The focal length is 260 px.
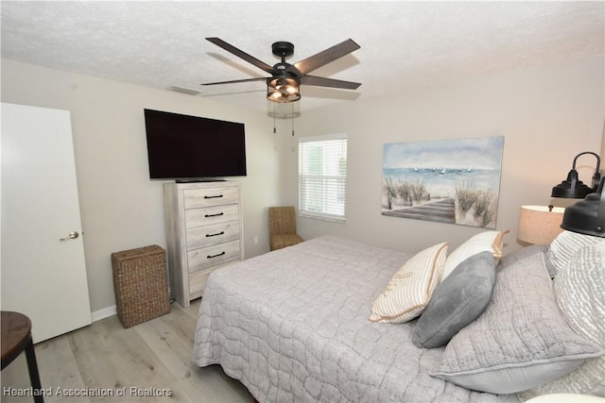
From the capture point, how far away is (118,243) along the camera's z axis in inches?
109

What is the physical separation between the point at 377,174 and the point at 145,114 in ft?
9.17

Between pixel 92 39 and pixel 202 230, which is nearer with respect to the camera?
pixel 92 39

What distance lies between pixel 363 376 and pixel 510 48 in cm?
245

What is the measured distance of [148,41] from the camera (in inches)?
71.7

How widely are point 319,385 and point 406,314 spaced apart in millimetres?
539

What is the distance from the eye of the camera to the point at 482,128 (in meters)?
2.55

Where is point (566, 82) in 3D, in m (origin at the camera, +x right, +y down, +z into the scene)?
(2.21, -1.00, 2.15)

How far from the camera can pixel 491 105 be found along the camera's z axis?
249cm

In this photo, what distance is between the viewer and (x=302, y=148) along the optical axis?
4.10 m

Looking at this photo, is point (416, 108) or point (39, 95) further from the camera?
point (416, 108)

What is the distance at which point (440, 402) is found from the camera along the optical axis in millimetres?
917

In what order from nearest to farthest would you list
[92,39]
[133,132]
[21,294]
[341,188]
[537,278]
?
[537,278], [92,39], [21,294], [133,132], [341,188]

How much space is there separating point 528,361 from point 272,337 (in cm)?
109

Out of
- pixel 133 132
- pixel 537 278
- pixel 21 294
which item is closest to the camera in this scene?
pixel 537 278

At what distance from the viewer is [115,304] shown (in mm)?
2770

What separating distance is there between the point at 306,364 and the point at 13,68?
10.5 ft

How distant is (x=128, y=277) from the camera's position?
2.54m

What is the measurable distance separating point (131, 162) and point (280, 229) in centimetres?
221

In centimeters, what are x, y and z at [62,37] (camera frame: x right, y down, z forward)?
(-164, -113, 176)

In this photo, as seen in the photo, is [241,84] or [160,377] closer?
[160,377]

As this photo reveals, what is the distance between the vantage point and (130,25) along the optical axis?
5.37ft

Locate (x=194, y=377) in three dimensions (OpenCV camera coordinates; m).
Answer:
(-0.80, 1.31, 1.90)
